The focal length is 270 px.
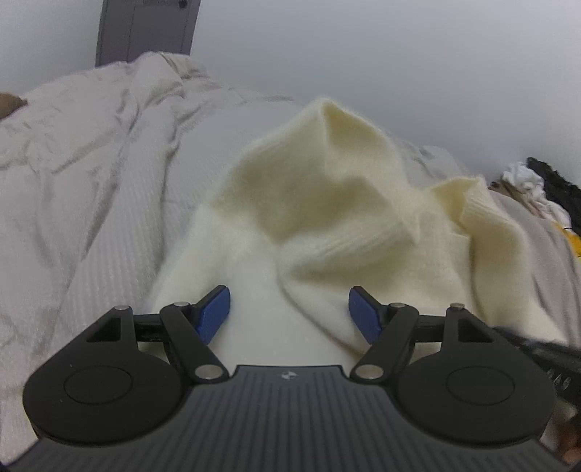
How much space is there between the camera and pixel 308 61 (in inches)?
40.06

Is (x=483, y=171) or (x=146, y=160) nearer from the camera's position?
(x=146, y=160)

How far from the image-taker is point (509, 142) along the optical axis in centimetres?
85.8

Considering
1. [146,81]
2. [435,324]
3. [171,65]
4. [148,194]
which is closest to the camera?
[435,324]

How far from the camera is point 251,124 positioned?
49.2 centimetres

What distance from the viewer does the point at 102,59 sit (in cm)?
124.3

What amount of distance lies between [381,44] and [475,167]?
66.4 centimetres

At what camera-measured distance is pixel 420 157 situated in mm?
563

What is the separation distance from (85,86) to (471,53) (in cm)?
135.5

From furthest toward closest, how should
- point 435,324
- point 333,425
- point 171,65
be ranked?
point 171,65
point 435,324
point 333,425

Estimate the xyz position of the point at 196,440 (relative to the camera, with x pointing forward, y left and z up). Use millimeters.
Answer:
(41, 19, -41)

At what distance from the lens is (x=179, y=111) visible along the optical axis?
0.447m

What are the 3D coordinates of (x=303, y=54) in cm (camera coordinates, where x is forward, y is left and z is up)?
(100.4, -5.2, 79.1)

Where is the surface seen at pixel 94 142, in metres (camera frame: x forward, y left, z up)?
(0.311, 0.293, 0.140)

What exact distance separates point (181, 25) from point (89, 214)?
1.432 m

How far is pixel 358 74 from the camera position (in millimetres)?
980

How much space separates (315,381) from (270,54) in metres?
1.314

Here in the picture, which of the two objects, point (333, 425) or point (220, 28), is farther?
point (220, 28)

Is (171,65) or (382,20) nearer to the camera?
(171,65)

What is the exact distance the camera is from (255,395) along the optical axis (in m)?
0.055

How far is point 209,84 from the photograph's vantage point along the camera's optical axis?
0.656 meters

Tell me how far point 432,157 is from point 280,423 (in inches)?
26.76

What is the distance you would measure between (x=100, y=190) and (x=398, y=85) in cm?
111.5
